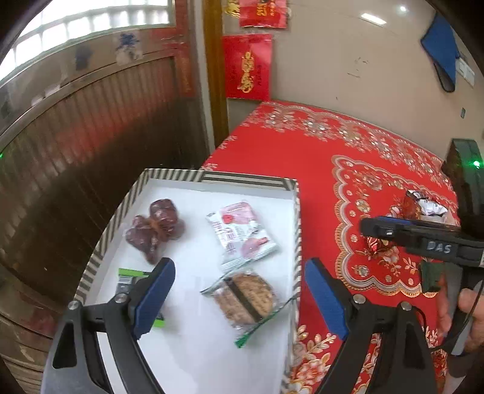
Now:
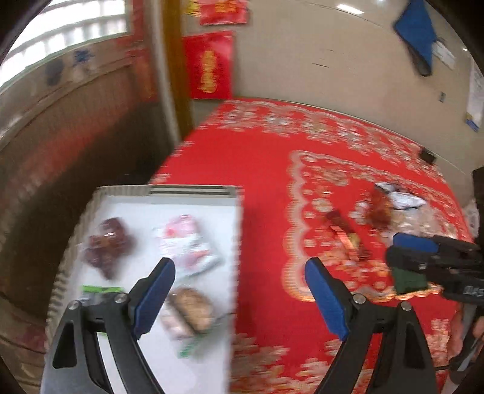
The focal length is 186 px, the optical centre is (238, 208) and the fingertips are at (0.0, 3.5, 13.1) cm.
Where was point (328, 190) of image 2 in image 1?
[366, 193]
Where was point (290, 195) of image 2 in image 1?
[335, 194]
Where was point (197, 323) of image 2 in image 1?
[258, 309]
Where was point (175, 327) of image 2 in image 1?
[235, 313]
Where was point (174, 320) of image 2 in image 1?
[234, 306]
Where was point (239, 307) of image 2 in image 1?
[301, 294]
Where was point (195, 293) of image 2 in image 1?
[256, 279]
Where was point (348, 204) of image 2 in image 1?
[384, 207]
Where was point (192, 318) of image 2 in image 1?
[254, 304]
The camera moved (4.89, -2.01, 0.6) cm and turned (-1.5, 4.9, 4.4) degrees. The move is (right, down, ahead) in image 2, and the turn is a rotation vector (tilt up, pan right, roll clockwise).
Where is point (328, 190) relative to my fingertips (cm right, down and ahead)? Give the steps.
Same point in image 1: (366, 193)
Lens distortion: too large to triangulate
Estimated depth ≈ 27.5 cm
Right of the camera ≈ 14.6 cm
Down from the camera ≈ -3.0 cm
Offset = (right, down, depth) - fingertips = (14.6, -3.0, 27.5) - (0.0, 3.5, 13.1) = (14.6, -6.5, 14.4) cm
Between the fingers? no
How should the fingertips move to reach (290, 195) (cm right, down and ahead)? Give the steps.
Same point in image 1: (335, 194)
Lens distortion: too large to triangulate
Estimated depth ≈ 26.7 cm
Right of the camera ≈ 7.7 cm
Down from the camera ≈ -1.9 cm
Offset = (right, down, depth) - fingertips = (7.7, -1.9, 26.7) - (0.0, 3.5, 13.1) = (7.7, -5.4, 13.6) cm
Between the fingers? no
